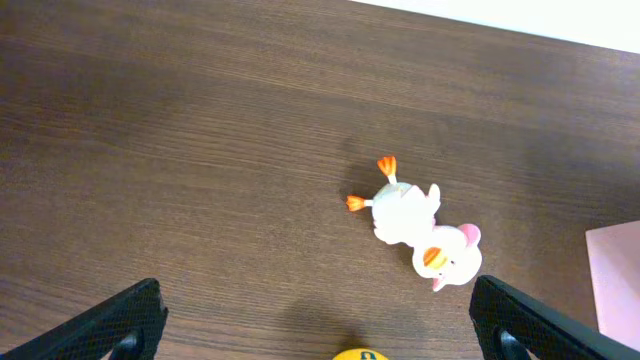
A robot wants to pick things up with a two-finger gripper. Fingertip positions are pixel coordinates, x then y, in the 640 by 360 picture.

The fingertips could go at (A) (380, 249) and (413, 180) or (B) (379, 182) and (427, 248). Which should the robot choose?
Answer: A

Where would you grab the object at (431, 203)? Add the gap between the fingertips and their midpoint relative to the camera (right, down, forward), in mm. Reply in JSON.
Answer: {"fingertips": [[383, 250], [442, 198]], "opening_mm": 80, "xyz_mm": [87, 40, 304]}

